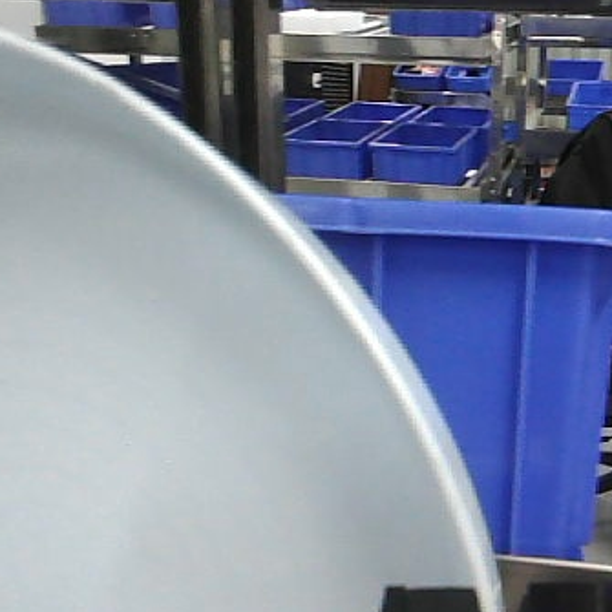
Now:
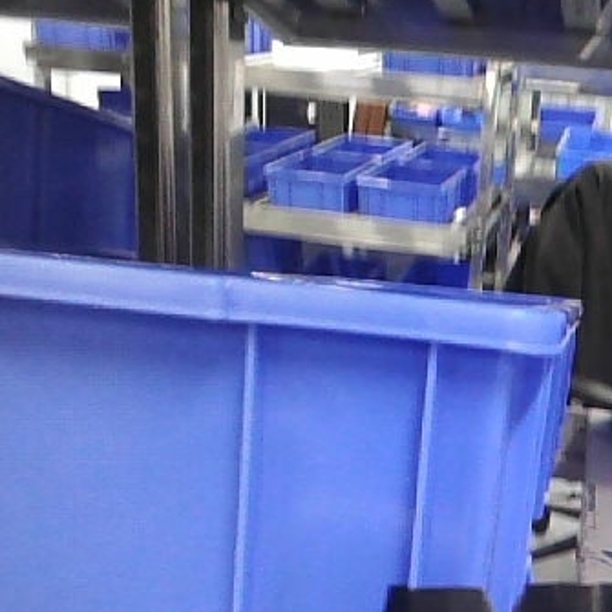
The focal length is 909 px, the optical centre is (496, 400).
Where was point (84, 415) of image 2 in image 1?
hidden
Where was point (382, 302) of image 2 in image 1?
[488, 211]
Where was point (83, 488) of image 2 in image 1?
hidden
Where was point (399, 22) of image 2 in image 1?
out of view
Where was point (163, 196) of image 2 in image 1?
hidden
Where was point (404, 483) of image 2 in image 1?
[508, 366]
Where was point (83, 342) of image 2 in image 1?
hidden
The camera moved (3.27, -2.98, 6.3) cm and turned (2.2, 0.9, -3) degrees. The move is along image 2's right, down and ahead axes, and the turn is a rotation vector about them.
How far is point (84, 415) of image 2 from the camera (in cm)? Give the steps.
Same point in image 1: hidden, so can't triangulate
Depth ≈ 33.6 cm
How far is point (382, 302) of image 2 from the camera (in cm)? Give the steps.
Same point in image 1: (488, 211)
Lens distortion: small
With the camera's turn undone = (488, 211) rotated by (-2.2, -0.9, 3) degrees = (483, 247)
Parallax in x = 483 - 382 = 101 px
Pixels from centre = 483 - 496 = -13 px
Depth = (focal length · move right - pixels from centre · move ahead) / parallax = (909 · 3.27 - (-13) · 6.3) / 101 = (2972.43 - (-81.9)) / 101 = 3054.33 / 101 = 30.2 cm
